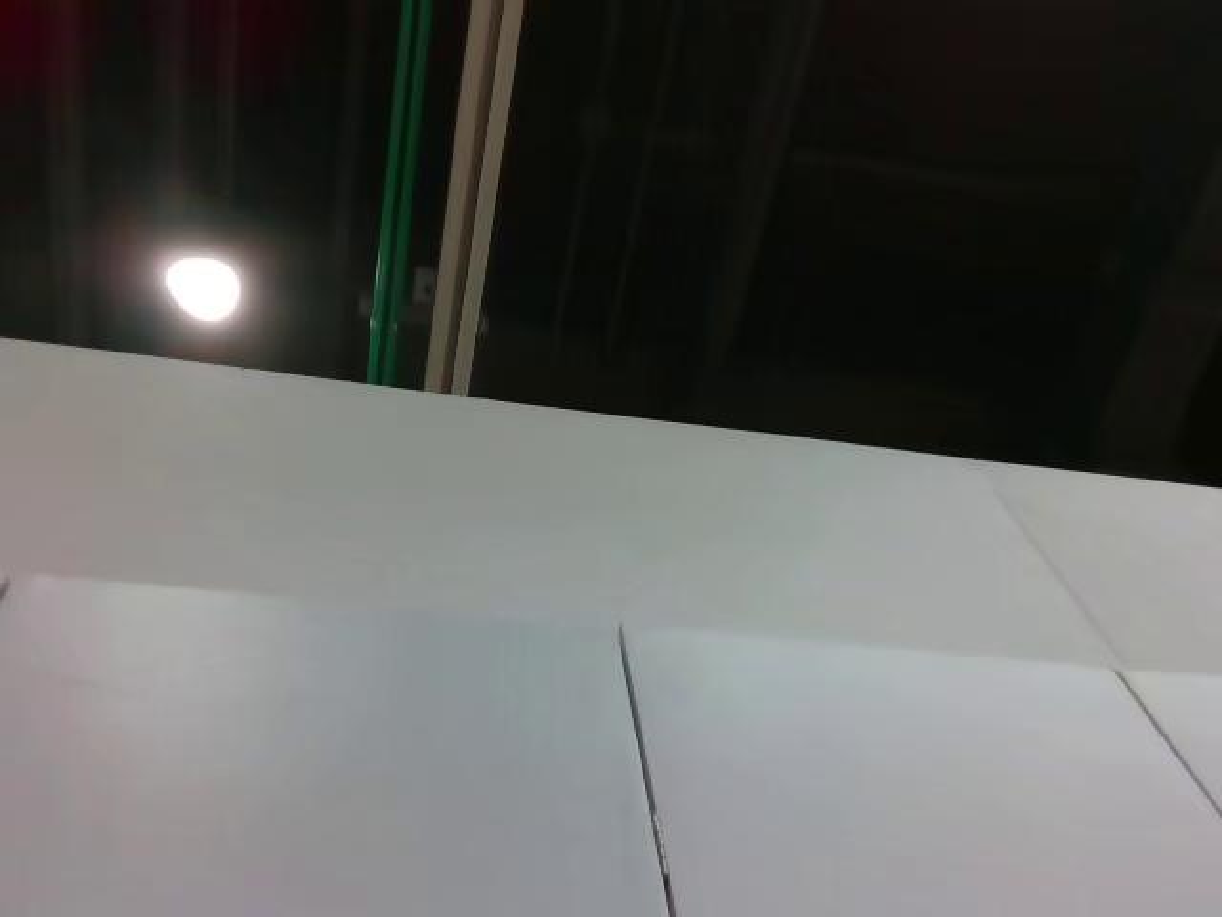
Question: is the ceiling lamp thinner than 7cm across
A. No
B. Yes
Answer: A

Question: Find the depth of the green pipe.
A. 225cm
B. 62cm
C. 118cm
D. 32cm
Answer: A

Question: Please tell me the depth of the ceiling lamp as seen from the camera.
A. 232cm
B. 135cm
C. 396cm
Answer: A

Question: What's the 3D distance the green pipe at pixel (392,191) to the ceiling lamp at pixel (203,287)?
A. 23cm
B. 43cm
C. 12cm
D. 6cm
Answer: B

